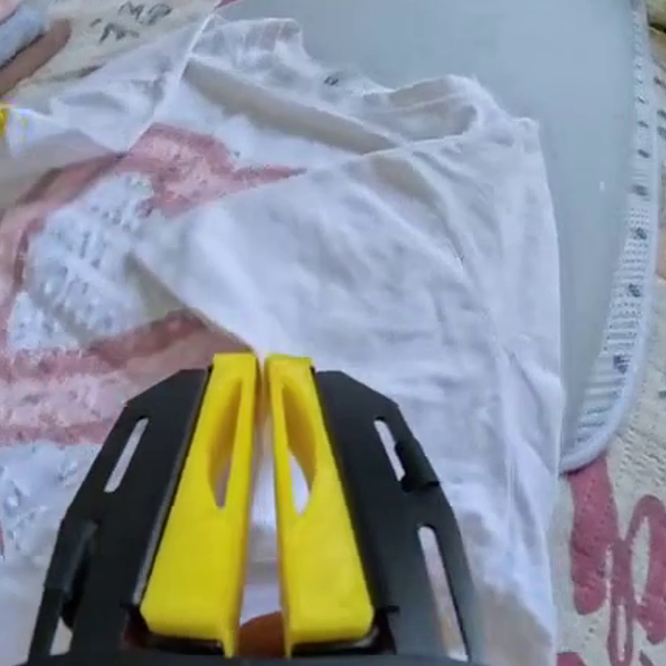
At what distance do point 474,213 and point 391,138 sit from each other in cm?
13.8

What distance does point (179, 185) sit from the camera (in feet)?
1.417

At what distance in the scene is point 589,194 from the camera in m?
0.491

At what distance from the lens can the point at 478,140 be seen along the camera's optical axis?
0.512 meters

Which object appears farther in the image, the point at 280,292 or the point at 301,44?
the point at 301,44

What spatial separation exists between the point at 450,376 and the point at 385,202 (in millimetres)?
196

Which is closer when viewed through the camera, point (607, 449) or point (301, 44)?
point (607, 449)

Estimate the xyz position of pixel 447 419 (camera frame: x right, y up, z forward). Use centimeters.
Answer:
(9.2, -6.7, 33.5)

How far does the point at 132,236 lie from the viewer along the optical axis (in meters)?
0.398

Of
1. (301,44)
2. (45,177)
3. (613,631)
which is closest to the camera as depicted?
(613,631)

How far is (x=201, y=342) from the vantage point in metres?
0.341

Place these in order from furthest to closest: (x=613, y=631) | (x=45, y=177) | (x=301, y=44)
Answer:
(x=301, y=44) → (x=45, y=177) → (x=613, y=631)

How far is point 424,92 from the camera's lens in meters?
0.554

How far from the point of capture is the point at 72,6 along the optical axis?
769mm

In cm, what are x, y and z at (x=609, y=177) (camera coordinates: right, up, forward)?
(37.7, 21.3, 51.4)

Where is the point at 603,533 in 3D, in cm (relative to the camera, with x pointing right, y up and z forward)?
(24.1, -16.3, 31.5)

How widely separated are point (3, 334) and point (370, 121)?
477mm

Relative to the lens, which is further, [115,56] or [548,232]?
[115,56]

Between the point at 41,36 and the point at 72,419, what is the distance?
798 mm

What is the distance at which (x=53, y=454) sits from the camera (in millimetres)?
290

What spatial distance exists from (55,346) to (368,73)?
0.541 metres

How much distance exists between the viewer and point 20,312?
13.63 inches

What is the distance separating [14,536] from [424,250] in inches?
17.46
